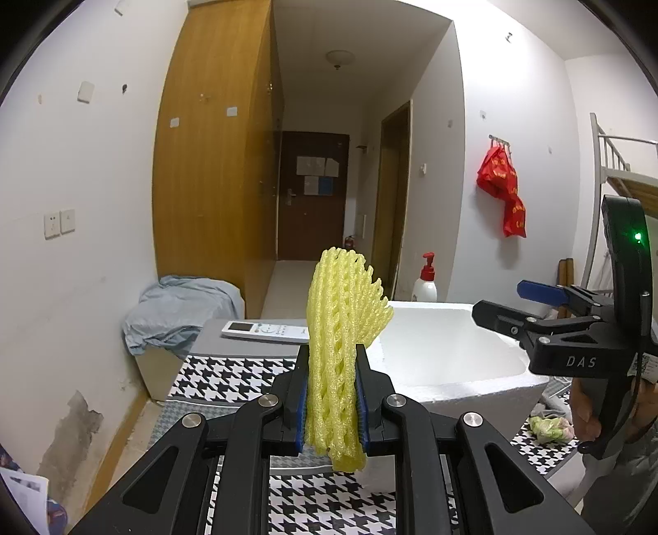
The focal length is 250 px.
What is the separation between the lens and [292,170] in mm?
3538

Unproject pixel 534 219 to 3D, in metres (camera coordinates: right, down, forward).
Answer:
(1.565, -0.512, 1.432)

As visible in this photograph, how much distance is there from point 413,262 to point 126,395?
2186mm

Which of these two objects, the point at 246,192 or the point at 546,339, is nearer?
the point at 546,339

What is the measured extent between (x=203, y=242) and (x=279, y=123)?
2.39 metres

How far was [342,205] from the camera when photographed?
3.83m

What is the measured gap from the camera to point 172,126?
1.04m

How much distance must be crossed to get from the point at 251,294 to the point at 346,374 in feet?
5.65

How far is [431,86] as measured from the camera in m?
1.41

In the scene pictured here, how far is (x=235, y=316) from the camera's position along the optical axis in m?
1.32

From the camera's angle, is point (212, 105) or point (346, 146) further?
point (346, 146)

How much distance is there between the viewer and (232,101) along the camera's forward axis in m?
1.05

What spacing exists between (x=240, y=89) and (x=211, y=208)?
0.72 m

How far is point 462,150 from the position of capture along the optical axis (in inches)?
48.89

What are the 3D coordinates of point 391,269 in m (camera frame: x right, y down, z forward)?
(0.653, -0.185, 2.668)

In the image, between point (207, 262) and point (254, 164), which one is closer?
point (207, 262)

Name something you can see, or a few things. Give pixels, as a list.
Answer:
- yellow foam net (341, 329)

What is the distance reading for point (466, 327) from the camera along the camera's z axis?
0.30 m
